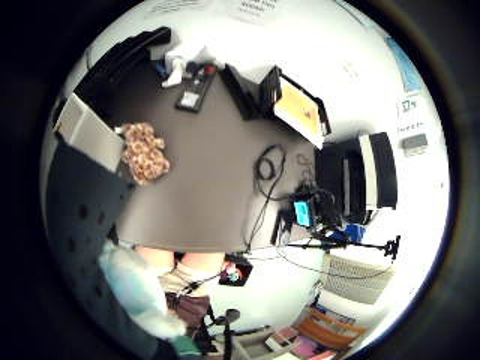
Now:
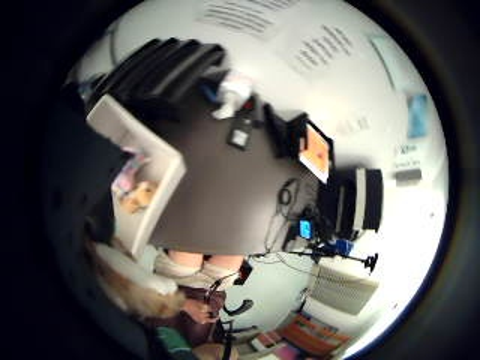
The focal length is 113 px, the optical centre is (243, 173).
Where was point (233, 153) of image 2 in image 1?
[185, 120]
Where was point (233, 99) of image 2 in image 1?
[179, 64]
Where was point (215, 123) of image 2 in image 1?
[166, 94]
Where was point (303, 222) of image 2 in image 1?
[298, 204]
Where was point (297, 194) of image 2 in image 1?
[284, 166]
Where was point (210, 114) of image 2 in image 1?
[161, 87]
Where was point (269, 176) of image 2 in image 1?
[236, 142]
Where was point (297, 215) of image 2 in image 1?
[289, 195]
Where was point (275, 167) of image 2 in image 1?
[245, 131]
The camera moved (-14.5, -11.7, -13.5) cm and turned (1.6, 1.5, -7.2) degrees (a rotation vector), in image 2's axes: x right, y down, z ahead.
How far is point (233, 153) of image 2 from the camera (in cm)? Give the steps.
Same point in image 1: (185, 120)
Lens distortion: too large to triangulate
Depth by eye: about 46.3 cm
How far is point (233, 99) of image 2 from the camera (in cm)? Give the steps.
Same point in image 1: (179, 64)
Lens distortion: too large to triangulate
Depth by eye: about 40.4 cm
